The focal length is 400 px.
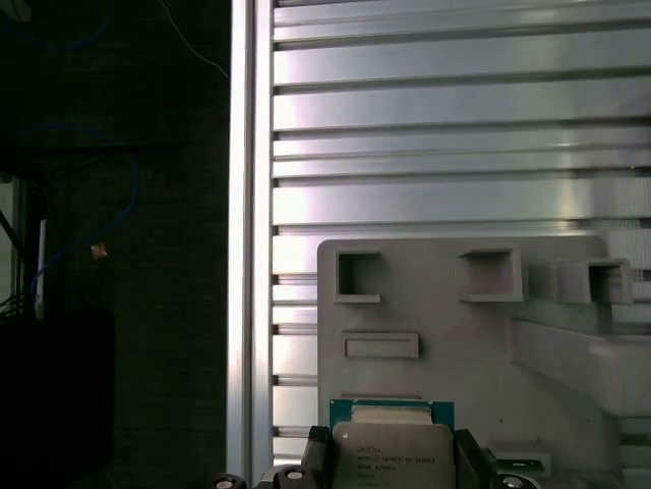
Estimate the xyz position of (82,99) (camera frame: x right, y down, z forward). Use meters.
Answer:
(-0.807, -0.501, 1.323)

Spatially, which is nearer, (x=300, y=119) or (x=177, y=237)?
(x=300, y=119)

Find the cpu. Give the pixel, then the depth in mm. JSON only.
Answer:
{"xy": [392, 448], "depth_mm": 139}

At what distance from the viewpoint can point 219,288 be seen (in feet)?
4.13

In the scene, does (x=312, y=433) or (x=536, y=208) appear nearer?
(x=312, y=433)

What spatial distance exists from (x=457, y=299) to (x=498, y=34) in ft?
0.71

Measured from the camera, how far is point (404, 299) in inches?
12.26

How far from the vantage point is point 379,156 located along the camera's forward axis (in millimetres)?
322

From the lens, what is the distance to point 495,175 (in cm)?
31.6

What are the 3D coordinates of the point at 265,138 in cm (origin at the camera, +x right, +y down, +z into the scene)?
(-4.9, -9.2, 32.9)

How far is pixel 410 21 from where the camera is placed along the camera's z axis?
329 mm

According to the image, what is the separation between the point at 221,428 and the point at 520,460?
1135 mm

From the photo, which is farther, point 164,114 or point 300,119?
point 164,114

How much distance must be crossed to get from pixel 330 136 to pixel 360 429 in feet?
0.80

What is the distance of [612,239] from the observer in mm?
313

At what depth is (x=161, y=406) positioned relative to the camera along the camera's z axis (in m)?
1.25

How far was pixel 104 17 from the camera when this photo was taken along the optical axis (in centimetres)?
134.6

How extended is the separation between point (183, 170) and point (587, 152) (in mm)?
1182
